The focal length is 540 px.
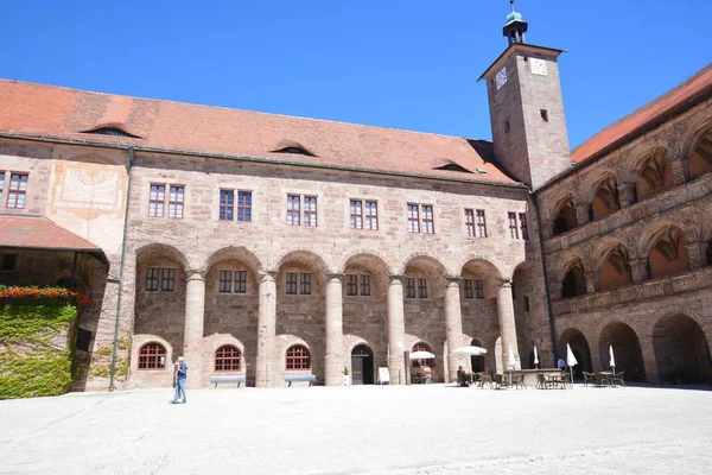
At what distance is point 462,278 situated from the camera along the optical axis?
30078 mm

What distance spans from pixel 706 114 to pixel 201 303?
21340 mm

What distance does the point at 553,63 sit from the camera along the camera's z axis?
33469mm

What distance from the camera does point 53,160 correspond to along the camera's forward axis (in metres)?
22.8

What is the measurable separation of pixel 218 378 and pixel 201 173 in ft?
30.0

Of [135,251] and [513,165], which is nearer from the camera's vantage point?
[135,251]

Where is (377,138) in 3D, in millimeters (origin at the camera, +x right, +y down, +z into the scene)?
(1279, -5774, 31641)

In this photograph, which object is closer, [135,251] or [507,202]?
[135,251]

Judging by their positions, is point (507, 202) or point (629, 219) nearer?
point (629, 219)

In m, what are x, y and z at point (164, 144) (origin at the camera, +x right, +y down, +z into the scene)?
(-8.79, -4.27, 24.89)

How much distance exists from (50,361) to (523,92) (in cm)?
2752

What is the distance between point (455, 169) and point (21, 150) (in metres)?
20.8

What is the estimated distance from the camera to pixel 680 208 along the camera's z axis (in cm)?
2097

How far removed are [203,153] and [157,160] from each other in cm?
205

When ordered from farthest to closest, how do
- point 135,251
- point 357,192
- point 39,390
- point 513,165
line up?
point 513,165 → point 357,192 → point 135,251 → point 39,390

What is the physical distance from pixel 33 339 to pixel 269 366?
9.02 meters

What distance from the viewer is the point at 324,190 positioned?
2641 centimetres

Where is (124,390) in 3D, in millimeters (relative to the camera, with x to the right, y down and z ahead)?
(-9254, 6082, 21656)

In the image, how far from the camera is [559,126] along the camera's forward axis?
32094mm

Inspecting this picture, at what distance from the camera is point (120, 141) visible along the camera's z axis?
24.2 metres

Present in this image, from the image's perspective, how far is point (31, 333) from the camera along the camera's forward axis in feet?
62.8

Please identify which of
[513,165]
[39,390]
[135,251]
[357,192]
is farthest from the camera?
[513,165]

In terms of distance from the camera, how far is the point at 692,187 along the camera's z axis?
20531 millimetres
